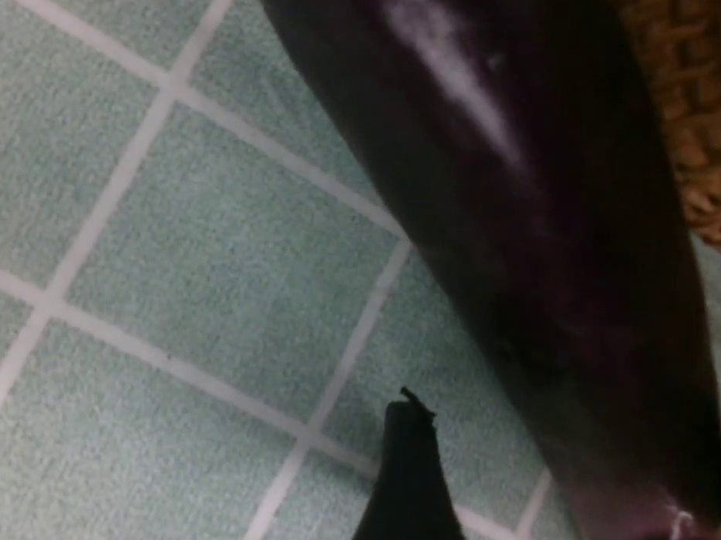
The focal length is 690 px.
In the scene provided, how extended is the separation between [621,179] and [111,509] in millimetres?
95

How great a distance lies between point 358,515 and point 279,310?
1.63 inches

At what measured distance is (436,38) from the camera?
0.280 feet

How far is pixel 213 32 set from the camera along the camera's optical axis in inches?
4.92

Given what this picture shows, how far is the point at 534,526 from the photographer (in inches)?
5.70

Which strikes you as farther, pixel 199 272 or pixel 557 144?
pixel 199 272

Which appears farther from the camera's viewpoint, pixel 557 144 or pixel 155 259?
pixel 155 259

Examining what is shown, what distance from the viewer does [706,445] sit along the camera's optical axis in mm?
112

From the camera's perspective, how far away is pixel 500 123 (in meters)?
0.089

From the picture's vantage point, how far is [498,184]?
93 mm

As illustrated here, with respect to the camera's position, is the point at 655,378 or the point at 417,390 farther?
the point at 417,390

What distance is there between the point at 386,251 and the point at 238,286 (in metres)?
0.030

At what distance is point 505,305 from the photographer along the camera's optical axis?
0.104m

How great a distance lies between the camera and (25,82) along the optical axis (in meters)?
0.113

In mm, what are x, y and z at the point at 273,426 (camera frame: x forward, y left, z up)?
(126, 16, -29)

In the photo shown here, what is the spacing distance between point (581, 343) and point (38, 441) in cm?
8.7

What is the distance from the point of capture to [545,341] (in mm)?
104

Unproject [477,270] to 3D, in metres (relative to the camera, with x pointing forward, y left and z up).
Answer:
(0.102, -0.017, 0.000)

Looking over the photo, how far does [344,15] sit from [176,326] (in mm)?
61

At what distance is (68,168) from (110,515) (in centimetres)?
5.9

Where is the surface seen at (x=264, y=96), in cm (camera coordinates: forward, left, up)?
(12.8, 1.8, 3.2)
